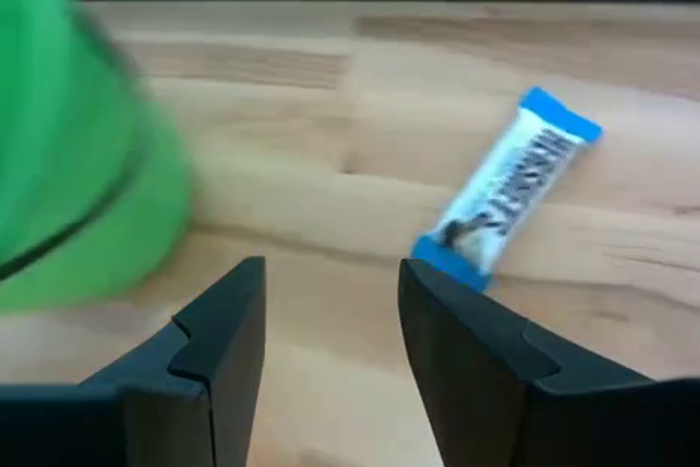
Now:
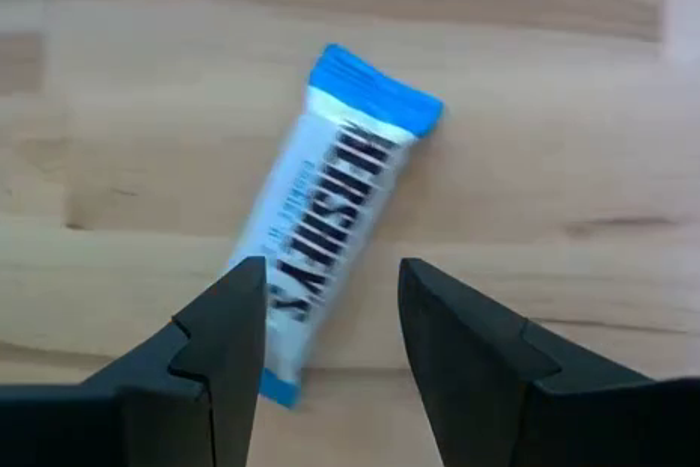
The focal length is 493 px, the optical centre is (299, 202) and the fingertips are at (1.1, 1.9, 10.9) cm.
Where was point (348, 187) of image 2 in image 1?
[540, 163]
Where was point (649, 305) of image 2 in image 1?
out of view
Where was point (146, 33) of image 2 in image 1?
[415, 66]
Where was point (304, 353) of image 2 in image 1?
[499, 256]
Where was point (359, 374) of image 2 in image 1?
[527, 281]
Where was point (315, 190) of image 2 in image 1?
[518, 163]
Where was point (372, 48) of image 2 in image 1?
[560, 92]
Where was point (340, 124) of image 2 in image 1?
[539, 129]
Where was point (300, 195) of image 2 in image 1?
[508, 165]
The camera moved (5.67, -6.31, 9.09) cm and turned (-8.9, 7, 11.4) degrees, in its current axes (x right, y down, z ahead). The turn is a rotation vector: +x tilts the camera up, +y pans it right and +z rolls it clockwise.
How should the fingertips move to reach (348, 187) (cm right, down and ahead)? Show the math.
Match in image 1: (540, 163)
Lens distortion: small
Corrected for the turn = (540, 163) rotated by (8.9, -7, -11.4) degrees = (456, 48)
Parallax in y = 48 - 187 = -139 px
Pixels from centre = 48 - 202 = -154 px
Depth = (focal length · move down - pixels from centre · move ahead) / parallax = (493 · (-6.31) - (-154) · 9.09) / (-139) = (-3110.83 - (-1399.86)) / (-139) = -1710.97 / (-139) = 12.3 cm
Right of the camera = (x - centre x) · depth / focal length = (348 - 299) · 12.3 / 493 = 1.2 cm
Down from the camera = (y - centre y) · depth / focal length = (187 - 202) · 12.3 / 493 = -0.4 cm
From the fingertips = (right, down, depth) - fingertips = (1.2, -0.4, 12.3) - (1.1, 1.9, 10.9) = (0.1, -2.3, 1.4) cm
Would closing now pinch that exact spot? no
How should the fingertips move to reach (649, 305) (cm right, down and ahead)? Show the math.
Match in image 1: out of view, so can't triangulate
Estimated depth ≈ 11.4 cm
Right of the camera = (x - centre x) · depth / focal length = (649 - 299) · 11.4 / 493 = 8.1 cm
Down from the camera = (y - centre y) · depth / focal length = (305 - 202) · 11.4 / 493 = 2.4 cm
From the fingertips = (right, down, depth) - fingertips = (8.1, 2.4, 11.4) - (1.1, 1.9, 10.9) = (7.0, 0.5, 0.5) cm
Would closing now pinch that exact spot? no
